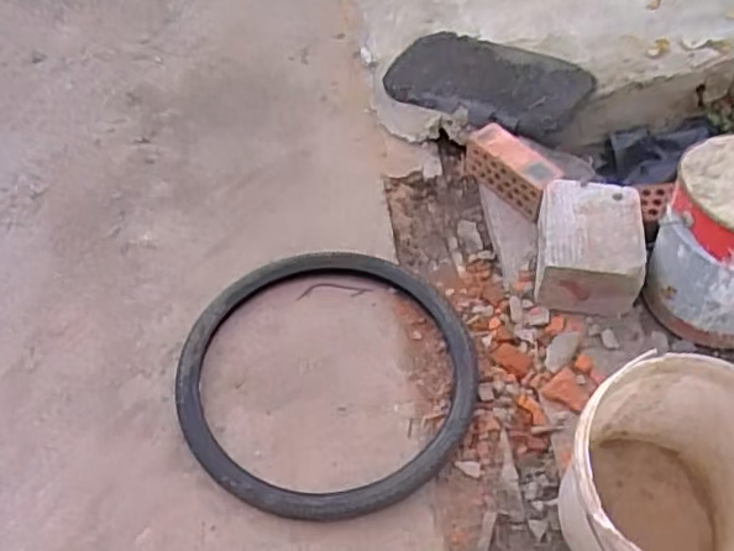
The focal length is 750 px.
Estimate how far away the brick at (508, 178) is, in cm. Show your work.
Edge pixels: (468, 137), (542, 193)
Actual size ~ 22.6 cm
Apparent size = sqrt((542 - 468)**2 + (193 - 137)**2) = 93 px
Distance from the camera = focal length * actual size / apparent size = 750 * 22.6 / 93 = 182.3 cm
